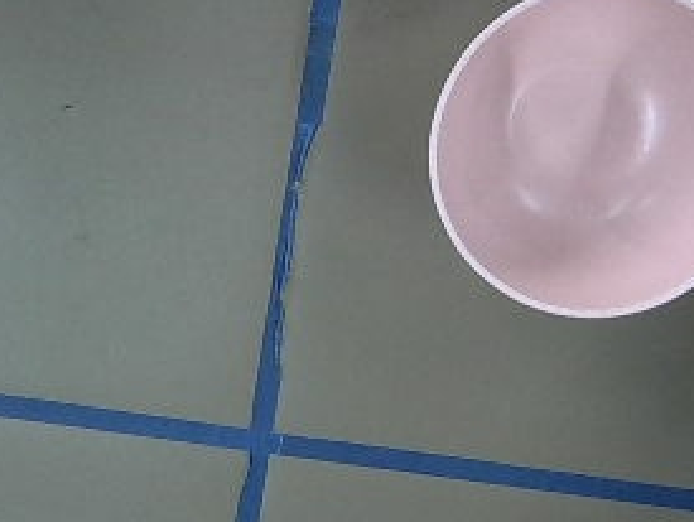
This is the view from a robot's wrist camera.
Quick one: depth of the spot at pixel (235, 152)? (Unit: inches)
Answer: 18.0
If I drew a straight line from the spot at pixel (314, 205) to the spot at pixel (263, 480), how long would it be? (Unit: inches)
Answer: 4.8
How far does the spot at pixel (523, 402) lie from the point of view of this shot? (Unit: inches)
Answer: 19.2
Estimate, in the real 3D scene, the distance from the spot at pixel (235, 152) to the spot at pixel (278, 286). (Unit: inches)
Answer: 2.2
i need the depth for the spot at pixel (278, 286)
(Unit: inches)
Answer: 18.6
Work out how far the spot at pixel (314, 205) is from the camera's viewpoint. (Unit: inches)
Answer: 18.2
